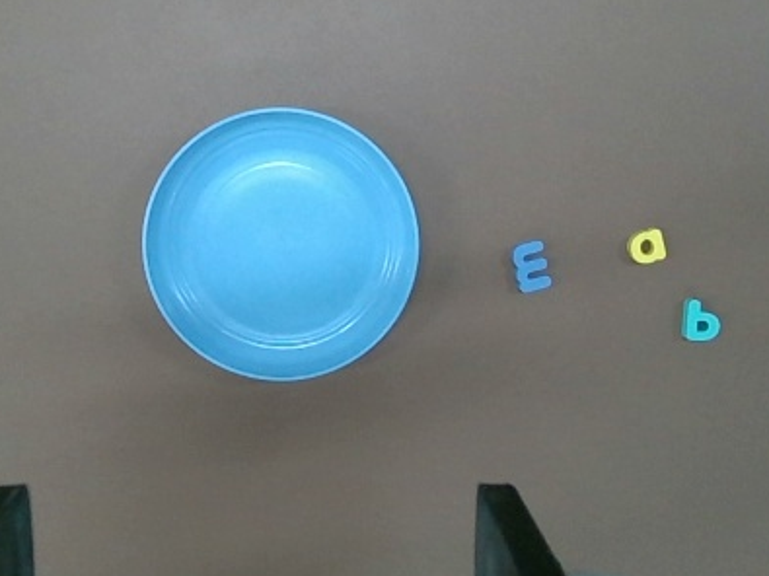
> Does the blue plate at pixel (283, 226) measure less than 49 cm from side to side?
Yes
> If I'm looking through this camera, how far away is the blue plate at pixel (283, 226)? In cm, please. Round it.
56 cm
